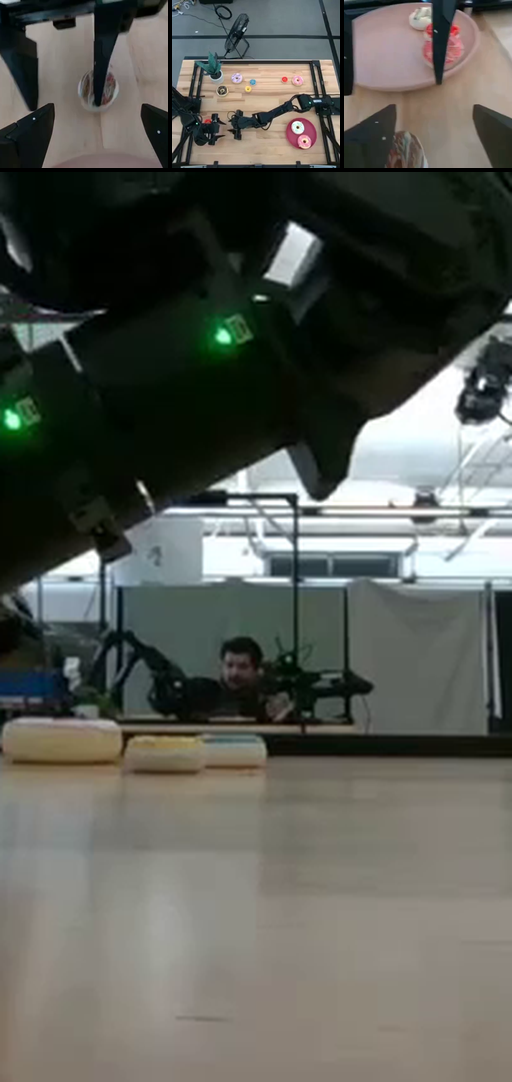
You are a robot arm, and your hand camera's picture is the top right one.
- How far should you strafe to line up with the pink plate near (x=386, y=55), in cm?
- It comes to 6.1 cm to the left.
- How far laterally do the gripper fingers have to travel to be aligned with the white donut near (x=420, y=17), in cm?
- Probably 1.4 cm to the left.
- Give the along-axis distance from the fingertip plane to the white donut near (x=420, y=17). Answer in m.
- I'd say 0.162 m.
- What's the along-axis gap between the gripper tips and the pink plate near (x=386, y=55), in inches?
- 4.5 in ahead.
